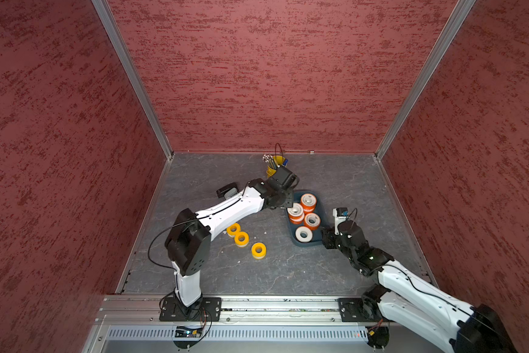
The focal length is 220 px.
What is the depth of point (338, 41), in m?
0.817
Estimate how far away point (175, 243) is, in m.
0.494
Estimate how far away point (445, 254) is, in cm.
82.5
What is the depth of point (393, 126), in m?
1.101
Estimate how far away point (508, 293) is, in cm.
60.8
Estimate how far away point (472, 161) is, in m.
0.718
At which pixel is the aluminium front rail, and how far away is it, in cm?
(312, 308), 76.8 cm
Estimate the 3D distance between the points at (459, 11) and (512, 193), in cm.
60.8
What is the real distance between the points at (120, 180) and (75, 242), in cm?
27.3
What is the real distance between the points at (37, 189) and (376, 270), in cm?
87.7
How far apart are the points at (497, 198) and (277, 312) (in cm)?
76.3
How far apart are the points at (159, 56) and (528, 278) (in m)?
1.350
